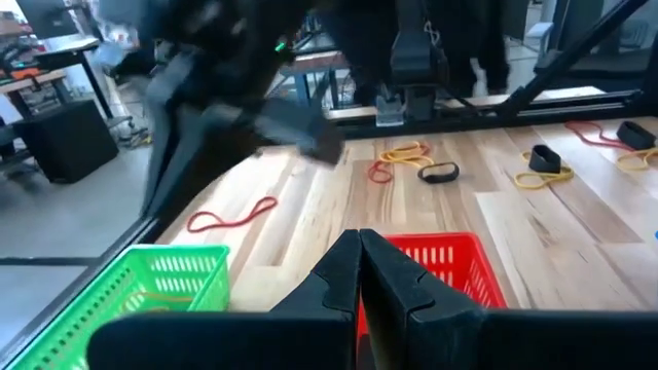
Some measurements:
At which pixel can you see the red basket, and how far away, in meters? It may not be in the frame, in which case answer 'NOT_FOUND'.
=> (452, 261), 0.28 m
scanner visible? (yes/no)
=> no
